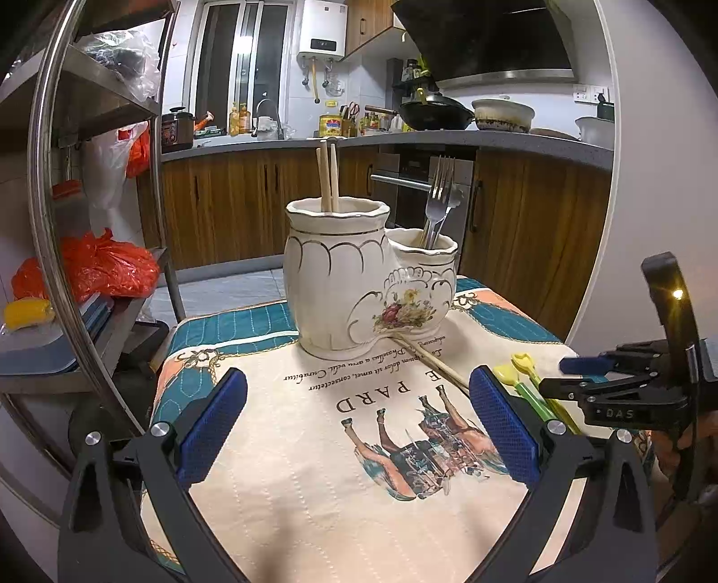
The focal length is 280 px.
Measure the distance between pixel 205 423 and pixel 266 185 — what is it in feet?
5.18

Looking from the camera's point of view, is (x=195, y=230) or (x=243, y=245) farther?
(x=243, y=245)

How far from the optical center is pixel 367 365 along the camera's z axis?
24.5cm

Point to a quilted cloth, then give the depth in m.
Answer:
[313, 471], 0.146 m

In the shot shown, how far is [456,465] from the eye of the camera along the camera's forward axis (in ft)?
0.50

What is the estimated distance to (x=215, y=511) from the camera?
10.7 centimetres

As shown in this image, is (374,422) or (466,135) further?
(466,135)

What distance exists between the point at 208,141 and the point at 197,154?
55.5 centimetres

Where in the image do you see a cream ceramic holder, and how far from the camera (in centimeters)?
(359, 287), 21.0 centimeters

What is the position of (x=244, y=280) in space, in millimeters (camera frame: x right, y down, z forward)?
(-677, -69, 1539)

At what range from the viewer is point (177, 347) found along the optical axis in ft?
0.78

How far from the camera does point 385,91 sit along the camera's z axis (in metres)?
1.68

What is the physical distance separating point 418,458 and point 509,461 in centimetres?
10.7

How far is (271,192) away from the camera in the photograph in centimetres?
146.6

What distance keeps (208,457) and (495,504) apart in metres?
0.17

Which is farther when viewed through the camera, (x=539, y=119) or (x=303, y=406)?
(x=539, y=119)

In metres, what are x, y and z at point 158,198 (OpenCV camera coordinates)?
(-0.566, -0.267, 0.601)

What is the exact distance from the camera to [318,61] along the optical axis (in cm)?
155.9

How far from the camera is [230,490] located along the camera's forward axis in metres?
0.12
